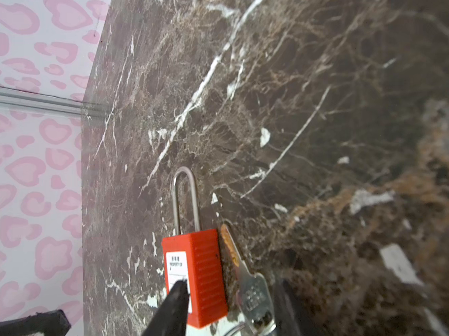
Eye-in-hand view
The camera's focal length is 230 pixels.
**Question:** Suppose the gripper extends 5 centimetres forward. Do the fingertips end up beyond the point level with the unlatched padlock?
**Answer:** Yes.

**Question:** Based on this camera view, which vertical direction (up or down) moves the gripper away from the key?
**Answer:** up

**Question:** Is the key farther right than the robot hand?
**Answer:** Yes.

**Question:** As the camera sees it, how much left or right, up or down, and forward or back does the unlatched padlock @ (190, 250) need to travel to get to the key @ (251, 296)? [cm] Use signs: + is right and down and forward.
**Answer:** (3.3, 1.9, -0.9)

